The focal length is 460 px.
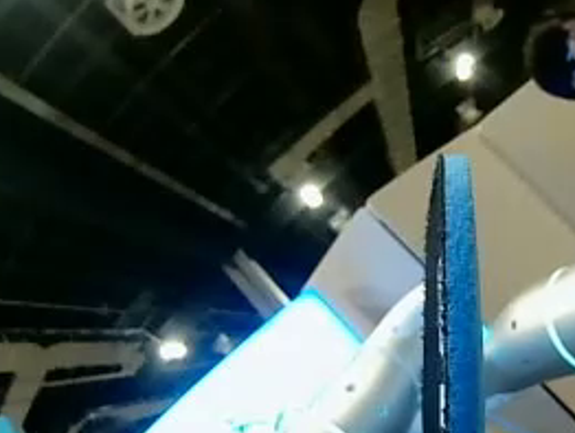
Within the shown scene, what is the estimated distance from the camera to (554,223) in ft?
5.95

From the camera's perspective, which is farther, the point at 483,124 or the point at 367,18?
the point at 367,18

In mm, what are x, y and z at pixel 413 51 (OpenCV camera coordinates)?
(1346, -2036, 5267)

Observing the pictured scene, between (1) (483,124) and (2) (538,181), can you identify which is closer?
(2) (538,181)

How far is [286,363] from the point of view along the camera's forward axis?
184.7 cm

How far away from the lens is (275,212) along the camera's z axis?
645.8cm

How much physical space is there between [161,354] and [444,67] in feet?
17.74

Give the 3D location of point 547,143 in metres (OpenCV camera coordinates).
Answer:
(1.183, -0.394, 1.934)

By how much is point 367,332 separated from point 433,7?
14.122 feet

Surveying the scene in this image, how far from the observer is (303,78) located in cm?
514.2

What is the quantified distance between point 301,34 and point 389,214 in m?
3.39

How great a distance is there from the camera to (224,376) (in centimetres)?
181.6

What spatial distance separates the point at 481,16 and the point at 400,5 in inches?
48.81

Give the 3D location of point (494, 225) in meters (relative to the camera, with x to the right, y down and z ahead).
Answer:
(0.873, 0.022, 1.828)

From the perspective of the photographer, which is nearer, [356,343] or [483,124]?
[356,343]

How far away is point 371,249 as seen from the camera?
192.8 centimetres

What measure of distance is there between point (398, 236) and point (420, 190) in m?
0.25

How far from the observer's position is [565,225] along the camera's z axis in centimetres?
180.6

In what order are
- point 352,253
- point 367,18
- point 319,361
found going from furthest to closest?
1. point 367,18
2. point 352,253
3. point 319,361

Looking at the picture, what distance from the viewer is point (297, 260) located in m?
6.47

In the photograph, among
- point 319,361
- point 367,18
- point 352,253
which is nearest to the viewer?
point 319,361

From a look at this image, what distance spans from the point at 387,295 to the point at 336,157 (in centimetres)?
443.1

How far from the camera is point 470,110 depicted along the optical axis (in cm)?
556.4
